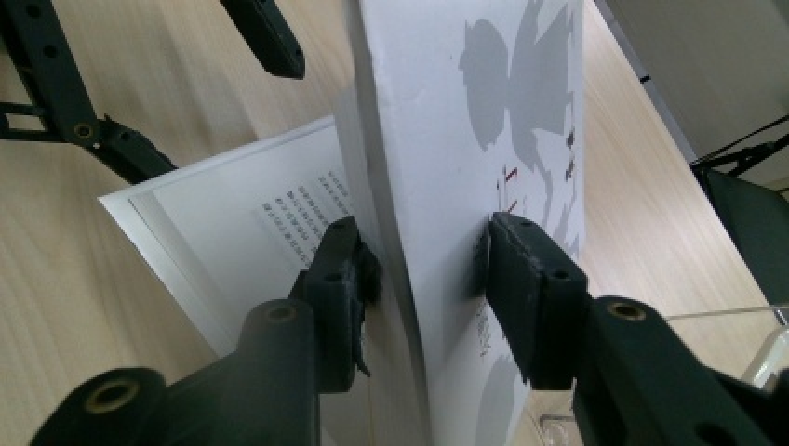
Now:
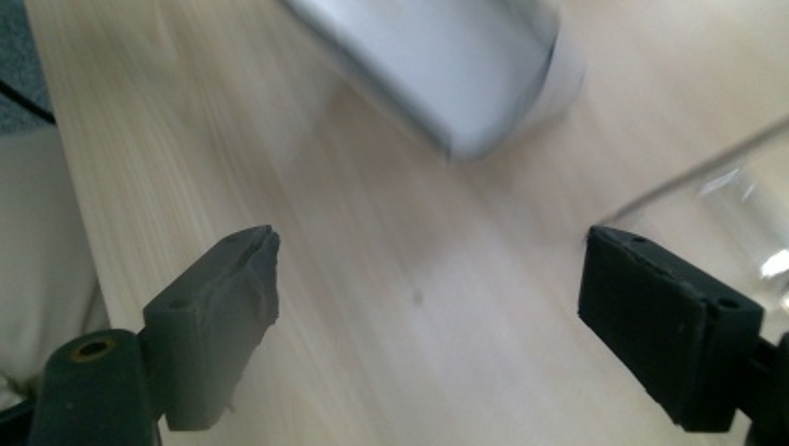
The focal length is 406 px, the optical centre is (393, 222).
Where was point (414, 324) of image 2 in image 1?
out of view
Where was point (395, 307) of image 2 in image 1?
out of view
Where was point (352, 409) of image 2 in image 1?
out of view
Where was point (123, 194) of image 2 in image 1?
out of view
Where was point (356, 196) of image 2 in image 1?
hidden
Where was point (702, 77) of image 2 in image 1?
[625, 212]
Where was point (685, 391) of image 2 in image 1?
on the gripper
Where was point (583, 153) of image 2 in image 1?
hidden
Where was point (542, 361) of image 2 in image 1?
out of view
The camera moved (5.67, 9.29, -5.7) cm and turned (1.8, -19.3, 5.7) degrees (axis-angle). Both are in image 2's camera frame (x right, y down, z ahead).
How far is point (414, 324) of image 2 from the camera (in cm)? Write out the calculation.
In image 1: out of view, so can't triangulate
Estimated depth ≈ 22.7 cm
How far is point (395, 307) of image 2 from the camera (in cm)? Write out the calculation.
In image 1: out of view, so can't triangulate
Estimated depth ≈ 23.0 cm
